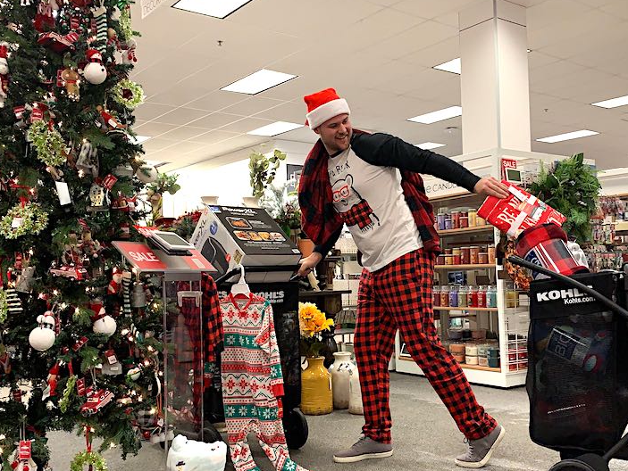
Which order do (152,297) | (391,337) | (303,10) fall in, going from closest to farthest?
(152,297)
(391,337)
(303,10)

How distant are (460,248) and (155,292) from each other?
11.8 feet

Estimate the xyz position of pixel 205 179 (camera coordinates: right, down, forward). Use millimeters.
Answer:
(-2359, -1207, 14282)

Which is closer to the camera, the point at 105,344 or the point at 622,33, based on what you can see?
the point at 105,344

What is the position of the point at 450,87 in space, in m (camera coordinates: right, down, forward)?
(1.89, -2.04, 8.94)

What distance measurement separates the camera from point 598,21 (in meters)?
6.62

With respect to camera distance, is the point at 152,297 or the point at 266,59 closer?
the point at 152,297

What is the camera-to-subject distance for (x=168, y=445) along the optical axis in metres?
2.39

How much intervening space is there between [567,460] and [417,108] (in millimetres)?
8383

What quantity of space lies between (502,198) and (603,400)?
817mm

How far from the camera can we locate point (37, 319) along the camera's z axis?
217cm

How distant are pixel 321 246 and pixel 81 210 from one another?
123 centimetres

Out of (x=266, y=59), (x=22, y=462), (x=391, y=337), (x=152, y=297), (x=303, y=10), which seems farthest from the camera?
(x=266, y=59)

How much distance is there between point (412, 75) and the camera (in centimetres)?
838

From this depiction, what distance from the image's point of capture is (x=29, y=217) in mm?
2178

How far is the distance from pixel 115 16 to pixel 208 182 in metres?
11.8

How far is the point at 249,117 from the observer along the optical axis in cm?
1032

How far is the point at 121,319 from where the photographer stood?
2.33 metres

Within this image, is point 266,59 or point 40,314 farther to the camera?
point 266,59

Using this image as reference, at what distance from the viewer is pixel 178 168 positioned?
14.3m

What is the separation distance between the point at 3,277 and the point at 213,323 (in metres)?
0.84

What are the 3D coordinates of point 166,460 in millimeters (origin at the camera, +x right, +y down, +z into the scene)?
(-515, 791, 2270)

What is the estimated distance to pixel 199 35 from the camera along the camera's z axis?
6.95 metres
